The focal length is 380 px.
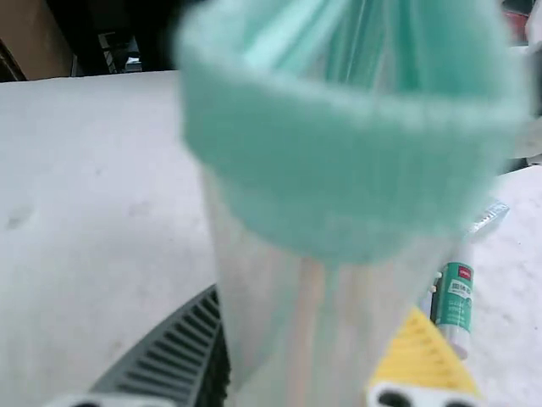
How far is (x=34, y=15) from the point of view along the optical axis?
3.611ft

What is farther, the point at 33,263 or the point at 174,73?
the point at 174,73

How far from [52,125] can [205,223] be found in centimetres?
20.6

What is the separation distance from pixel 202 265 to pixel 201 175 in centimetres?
9.3

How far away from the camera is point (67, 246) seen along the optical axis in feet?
0.937

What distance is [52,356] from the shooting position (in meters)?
0.231

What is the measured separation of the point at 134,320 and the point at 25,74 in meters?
0.965

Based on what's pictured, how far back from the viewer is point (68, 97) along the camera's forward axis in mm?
414

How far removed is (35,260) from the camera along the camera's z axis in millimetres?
276

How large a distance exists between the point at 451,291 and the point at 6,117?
435mm

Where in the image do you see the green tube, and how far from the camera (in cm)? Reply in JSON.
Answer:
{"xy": [455, 301], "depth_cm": 24.8}

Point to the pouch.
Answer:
(339, 169)

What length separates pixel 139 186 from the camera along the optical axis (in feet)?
1.077

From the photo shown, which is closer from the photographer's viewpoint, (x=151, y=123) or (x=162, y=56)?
(x=151, y=123)

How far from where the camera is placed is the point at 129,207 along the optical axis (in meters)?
0.312

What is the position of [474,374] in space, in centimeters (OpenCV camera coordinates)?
(12.2, 10.1, 22.9)

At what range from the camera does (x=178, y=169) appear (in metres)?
0.343

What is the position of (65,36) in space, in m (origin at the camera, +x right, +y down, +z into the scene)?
(-0.720, -0.594, 1.348)

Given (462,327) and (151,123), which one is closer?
(462,327)
